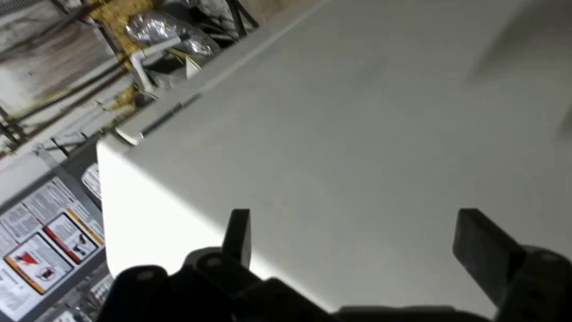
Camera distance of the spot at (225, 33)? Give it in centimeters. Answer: 144.8
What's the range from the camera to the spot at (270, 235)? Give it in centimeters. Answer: 27.6
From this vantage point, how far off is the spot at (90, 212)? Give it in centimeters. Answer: 117.4
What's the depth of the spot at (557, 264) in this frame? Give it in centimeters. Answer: 11.1
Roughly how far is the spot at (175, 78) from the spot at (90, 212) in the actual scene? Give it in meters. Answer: 0.490
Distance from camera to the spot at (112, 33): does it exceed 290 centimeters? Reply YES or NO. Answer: NO
